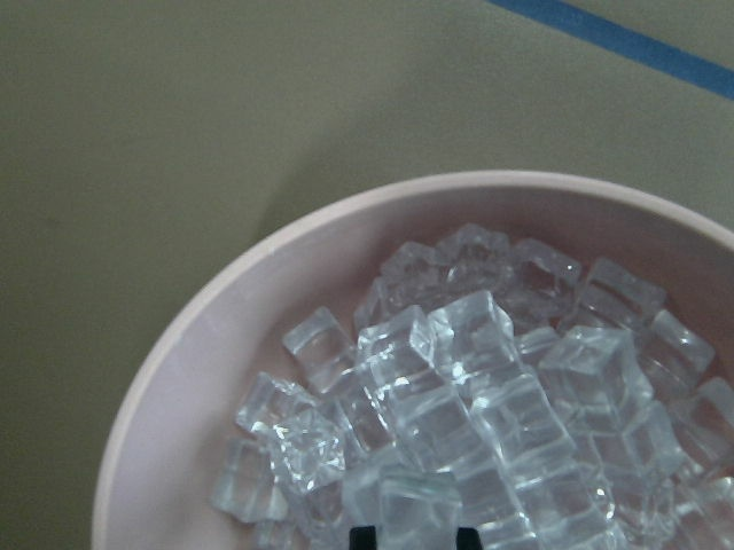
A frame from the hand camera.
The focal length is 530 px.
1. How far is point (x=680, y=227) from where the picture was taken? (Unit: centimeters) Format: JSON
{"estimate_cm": 12.0}
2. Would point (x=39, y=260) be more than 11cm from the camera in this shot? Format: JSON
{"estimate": true}
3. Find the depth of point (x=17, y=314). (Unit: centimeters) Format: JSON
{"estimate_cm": 23.3}
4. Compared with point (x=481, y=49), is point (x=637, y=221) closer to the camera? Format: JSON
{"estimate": true}
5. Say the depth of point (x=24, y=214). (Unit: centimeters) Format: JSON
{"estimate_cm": 22.9}
